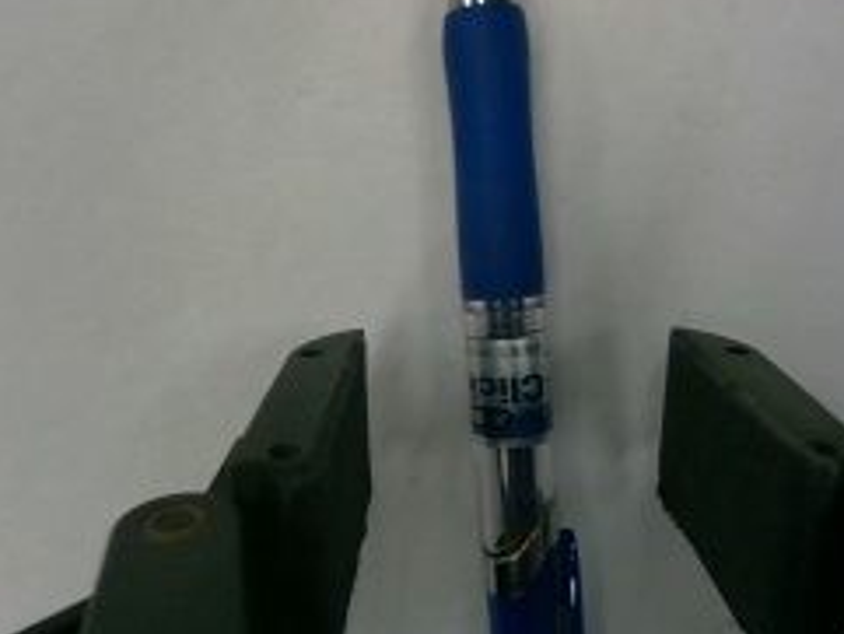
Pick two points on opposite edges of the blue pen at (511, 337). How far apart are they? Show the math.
Real size ≈ 1.1 cm
Opposite edges: (466, 342), (543, 334)
Size in the image = √((543 - 466)² + (342 - 334)²) = 77 px
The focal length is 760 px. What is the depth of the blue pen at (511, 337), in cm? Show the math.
Depth = focal length · real size / size in the image = 760 · 1.1 / 77 = 10.9 cm
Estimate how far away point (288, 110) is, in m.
0.113
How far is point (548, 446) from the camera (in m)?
0.108
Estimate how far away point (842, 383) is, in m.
0.115
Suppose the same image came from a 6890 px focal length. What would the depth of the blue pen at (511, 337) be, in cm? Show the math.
Depth = focal length · real size / size in the image = 6890 · 1.1 / 77 = 98.4 cm
